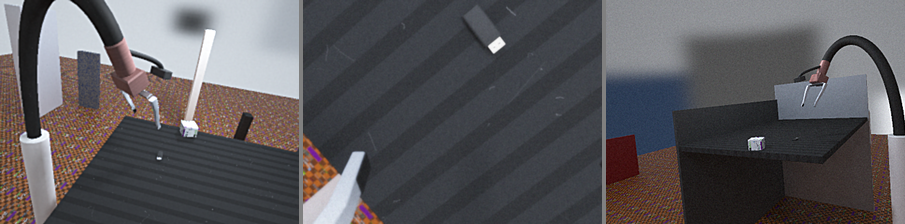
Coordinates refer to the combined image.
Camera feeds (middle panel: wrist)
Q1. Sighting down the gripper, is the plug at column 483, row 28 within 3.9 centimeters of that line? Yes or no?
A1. Yes.

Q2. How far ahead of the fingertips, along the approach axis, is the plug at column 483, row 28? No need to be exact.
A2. That'd be 0.18 meters.

